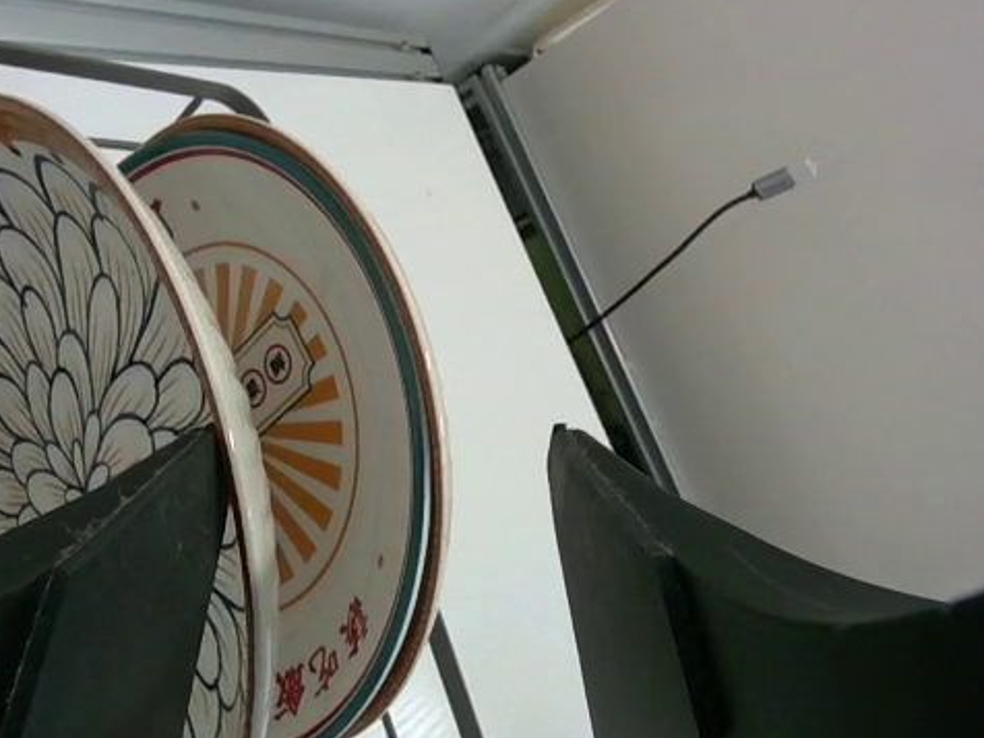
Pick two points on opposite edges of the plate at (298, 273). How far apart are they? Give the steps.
True span: about 16.9 cm
Opposite edges: (242, 118), (380, 697)
Span in the image = sqrt((380 - 242)^2 + (697 - 118)^2) = 595 px
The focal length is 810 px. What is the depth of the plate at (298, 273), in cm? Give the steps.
Distance = focal length * true span / span in the image = 810 * 16.9 / 595 = 23.0 cm
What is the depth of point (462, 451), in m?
0.54
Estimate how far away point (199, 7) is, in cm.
51.1
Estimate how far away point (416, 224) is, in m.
0.59
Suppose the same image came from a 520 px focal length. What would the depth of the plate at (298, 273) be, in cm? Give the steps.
Distance = focal length * true span / span in the image = 520 * 16.9 / 595 = 14.8 cm
